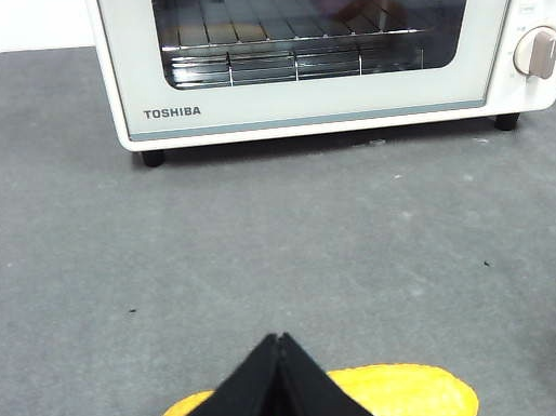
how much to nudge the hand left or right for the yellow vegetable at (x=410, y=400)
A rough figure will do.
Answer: 5 cm right
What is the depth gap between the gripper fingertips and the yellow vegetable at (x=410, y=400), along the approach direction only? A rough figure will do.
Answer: roughly 6 cm
